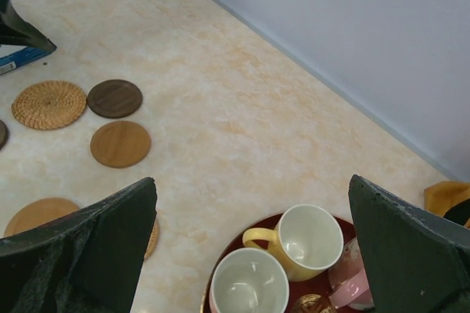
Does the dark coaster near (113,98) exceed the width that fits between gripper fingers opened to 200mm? No
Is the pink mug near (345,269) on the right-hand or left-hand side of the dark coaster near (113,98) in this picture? right
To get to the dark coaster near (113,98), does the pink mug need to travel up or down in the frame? up
